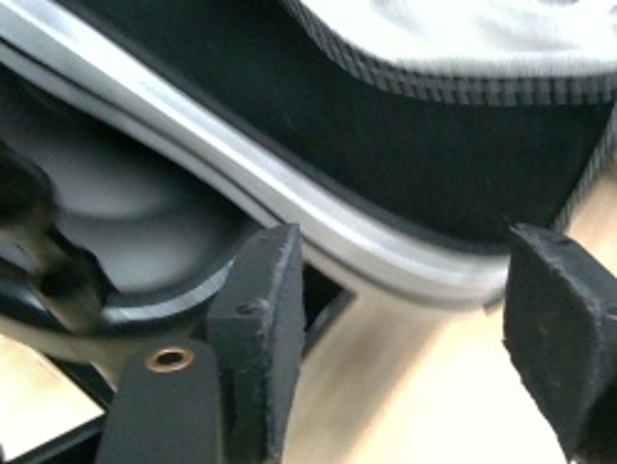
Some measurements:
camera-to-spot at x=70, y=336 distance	14.6 cm
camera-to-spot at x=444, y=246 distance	15.8 cm
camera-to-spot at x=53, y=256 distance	13.4 cm
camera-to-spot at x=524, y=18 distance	13.8 cm
